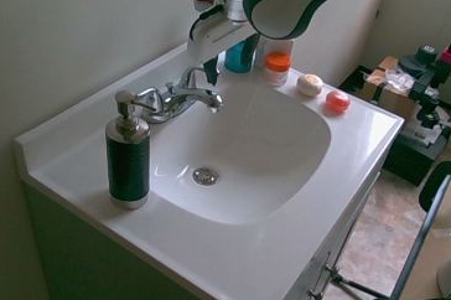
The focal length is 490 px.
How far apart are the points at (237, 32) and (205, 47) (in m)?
0.075
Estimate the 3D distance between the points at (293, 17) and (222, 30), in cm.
20.0
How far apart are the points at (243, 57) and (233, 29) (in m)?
0.135
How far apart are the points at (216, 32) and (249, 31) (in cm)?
9.4
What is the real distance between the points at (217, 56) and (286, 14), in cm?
25.2
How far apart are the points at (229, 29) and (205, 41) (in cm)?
5.9
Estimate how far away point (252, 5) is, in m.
0.685
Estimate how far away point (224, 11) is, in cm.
81.6
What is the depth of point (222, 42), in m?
0.867
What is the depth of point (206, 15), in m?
0.804
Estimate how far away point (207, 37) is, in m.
0.824
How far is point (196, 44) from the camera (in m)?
0.832
